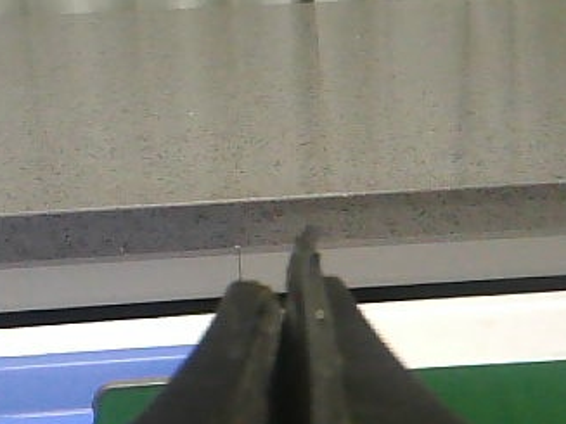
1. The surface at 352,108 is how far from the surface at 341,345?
Close to 70.7 centimeters.
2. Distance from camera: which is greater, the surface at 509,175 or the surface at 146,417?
The surface at 509,175 is deeper.
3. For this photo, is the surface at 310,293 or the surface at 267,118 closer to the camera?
Looks like the surface at 310,293.
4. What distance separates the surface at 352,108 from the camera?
It's 79.4 centimeters away.
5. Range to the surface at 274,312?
The surface at 274,312 sits about 11.5 centimeters away.
